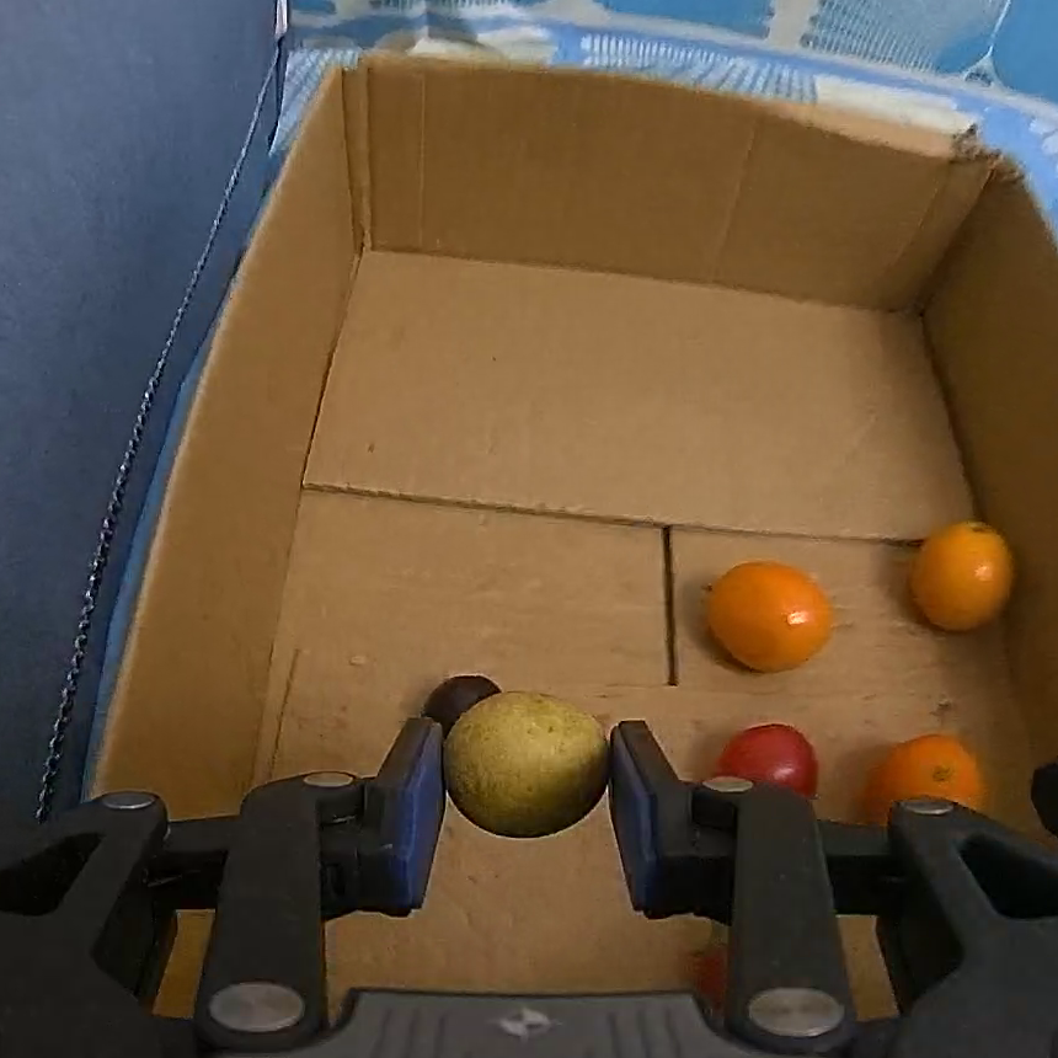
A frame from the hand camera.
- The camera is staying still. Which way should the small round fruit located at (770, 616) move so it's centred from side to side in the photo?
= left
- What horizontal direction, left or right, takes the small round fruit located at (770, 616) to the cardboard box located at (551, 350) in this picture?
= left
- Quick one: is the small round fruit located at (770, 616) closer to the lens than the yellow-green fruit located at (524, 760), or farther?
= farther
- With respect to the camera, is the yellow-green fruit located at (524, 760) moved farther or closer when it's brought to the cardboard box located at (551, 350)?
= farther
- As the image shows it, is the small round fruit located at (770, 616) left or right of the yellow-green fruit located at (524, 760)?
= right
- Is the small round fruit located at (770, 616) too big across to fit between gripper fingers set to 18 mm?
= Yes
